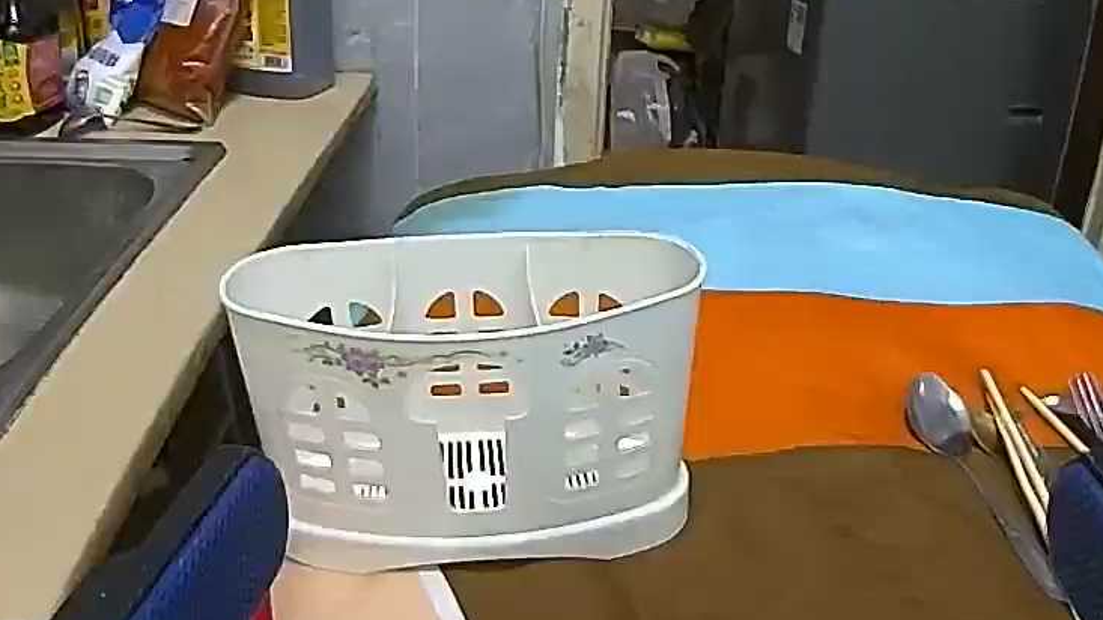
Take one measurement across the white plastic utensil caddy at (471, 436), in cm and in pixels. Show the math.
Physical span ≈ 13.6 cm
Edge pixels: (460, 235), (479, 558)
Apparent span = √((479 − 460)² + (558 − 235)²) = 324 px
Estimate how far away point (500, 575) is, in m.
0.36
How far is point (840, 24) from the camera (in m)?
1.37
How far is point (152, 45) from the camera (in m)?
0.80
